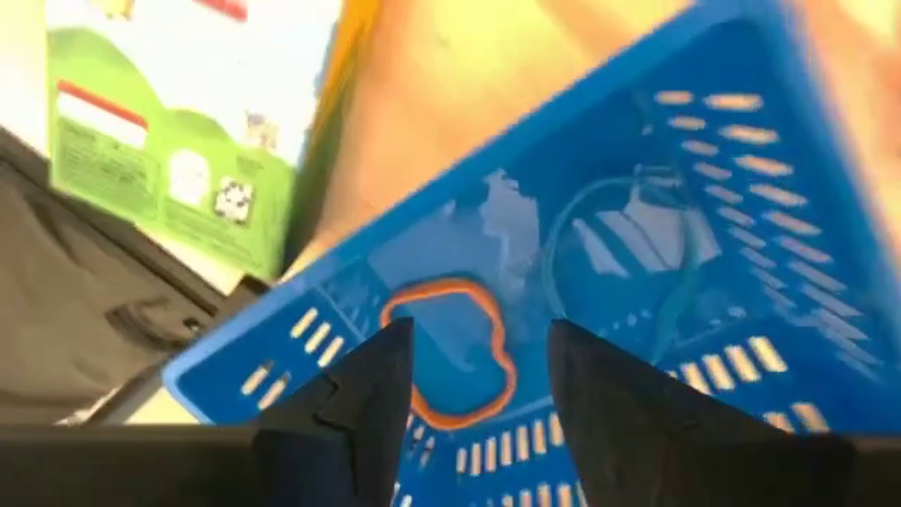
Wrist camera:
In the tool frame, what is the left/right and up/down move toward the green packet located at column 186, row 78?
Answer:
left 76 millimetres / up 58 millimetres
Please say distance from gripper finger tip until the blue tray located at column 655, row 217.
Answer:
about 65 millimetres
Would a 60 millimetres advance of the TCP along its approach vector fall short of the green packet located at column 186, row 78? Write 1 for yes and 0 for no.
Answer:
0
